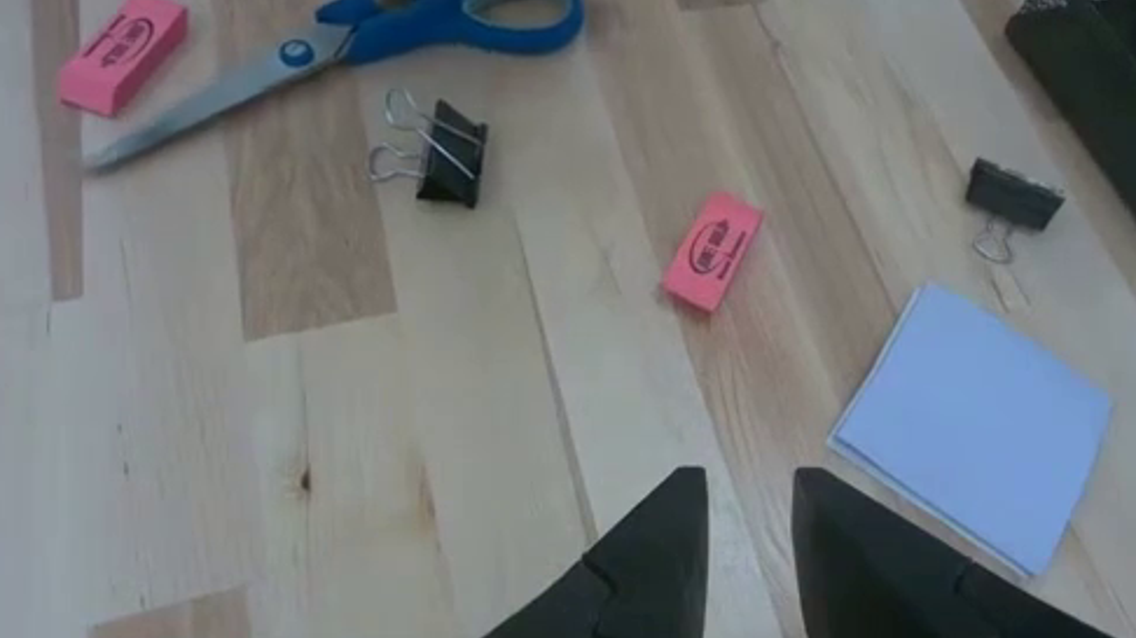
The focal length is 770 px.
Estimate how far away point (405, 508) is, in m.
0.219
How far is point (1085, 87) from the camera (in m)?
0.306
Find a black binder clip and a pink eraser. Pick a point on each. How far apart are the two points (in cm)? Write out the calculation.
Black binder clip: pixel (452, 157), depth ≈ 25.6 cm
Pink eraser: pixel (113, 64), depth ≈ 25.8 cm
Difference across the image ≈ 12.2 cm
Depth difference = 25.8 - 25.6 = 0.2 cm
Distance = sqrt(difference across the image^2 + depth difference^2) = sqrt(12.2^2 + 0.2^2) = 12.2 cm
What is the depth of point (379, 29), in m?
0.277
